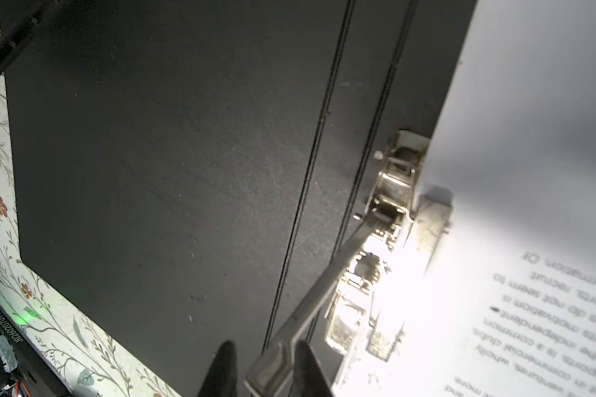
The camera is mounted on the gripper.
For a straight-on approach to the sheets at [592, 130], shift the end effector 92mm right and 52mm up.
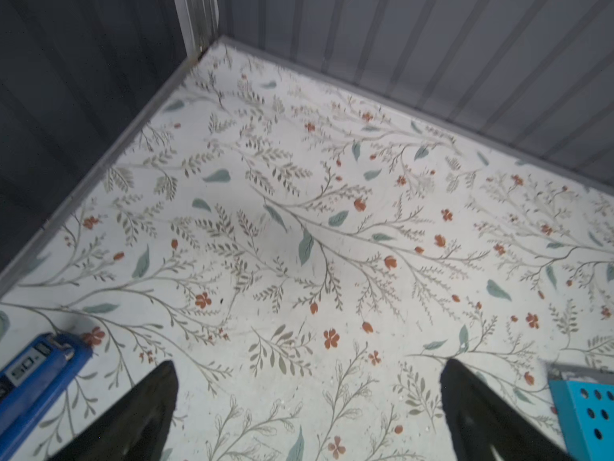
For a straight-on approach to the stapler at [8, 392], shift the end effector 198mm left and 87mm down.
